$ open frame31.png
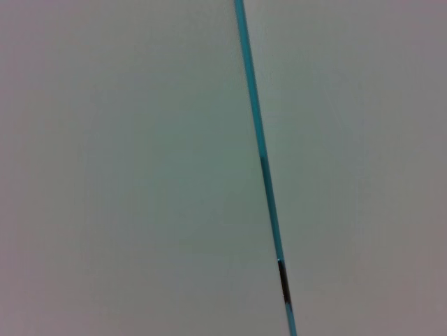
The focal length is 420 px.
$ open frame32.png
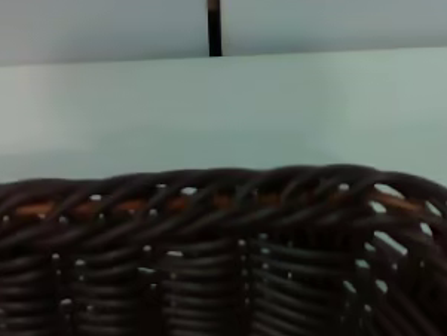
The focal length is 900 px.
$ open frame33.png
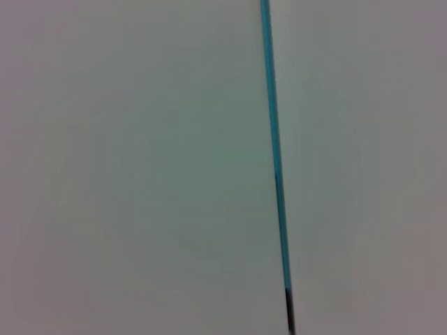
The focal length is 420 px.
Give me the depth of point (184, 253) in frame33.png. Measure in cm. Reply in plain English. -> The camera is separated from point (184, 253) in frame33.png by 36.6 centimeters.
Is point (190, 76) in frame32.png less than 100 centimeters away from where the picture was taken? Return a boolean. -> true
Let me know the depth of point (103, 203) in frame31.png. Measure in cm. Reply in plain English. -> Point (103, 203) in frame31.png appears at a camera distance of 35.1 centimeters.
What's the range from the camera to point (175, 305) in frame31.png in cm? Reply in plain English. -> Seen from the camera, point (175, 305) in frame31.png lies at a depth of 37.3 centimeters.
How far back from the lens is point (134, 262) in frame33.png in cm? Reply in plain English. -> From the lens, point (134, 262) in frame33.png is about 36.6 centimeters away.
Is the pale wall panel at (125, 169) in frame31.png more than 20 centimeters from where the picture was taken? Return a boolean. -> true
